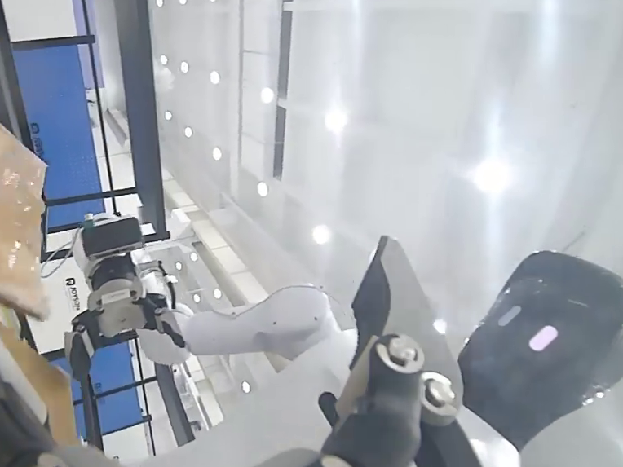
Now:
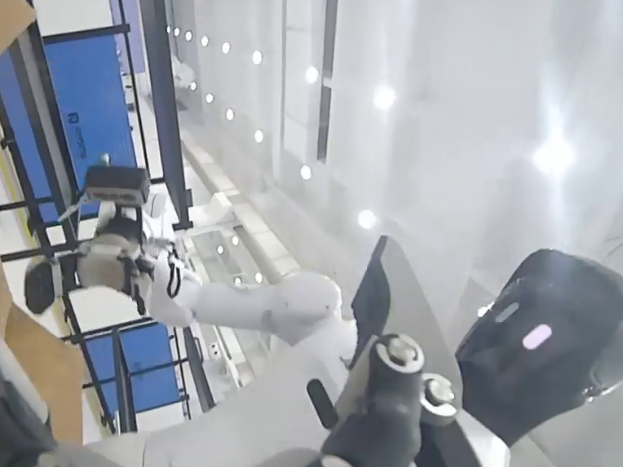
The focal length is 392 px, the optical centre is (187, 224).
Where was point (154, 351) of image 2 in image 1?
[116, 372]
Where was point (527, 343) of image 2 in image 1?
[533, 345]
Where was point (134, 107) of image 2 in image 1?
[97, 121]
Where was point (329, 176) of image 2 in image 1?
[284, 193]
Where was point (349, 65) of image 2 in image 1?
[303, 88]
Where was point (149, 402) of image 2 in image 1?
[114, 424]
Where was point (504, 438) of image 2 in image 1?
[509, 439]
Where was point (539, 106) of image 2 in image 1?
[477, 128]
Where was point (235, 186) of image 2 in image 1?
[193, 202]
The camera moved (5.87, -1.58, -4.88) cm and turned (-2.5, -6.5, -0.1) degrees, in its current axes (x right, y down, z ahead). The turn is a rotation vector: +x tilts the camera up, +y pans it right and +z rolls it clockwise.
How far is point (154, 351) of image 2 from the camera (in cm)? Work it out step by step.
In image 1: (116, 372)
Lens distortion: small
With the camera's turn undone = (116, 372) rotated by (2.5, 6.5, 0.1) degrees = (162, 351)
Disparity in x = 162 - 154 = 8 px, too small to triangulate
Estimated depth: about 376.0 cm
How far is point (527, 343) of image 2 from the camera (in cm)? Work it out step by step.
In image 1: (533, 345)
Lens distortion: too large to triangulate
Estimated depth: about 47.9 cm
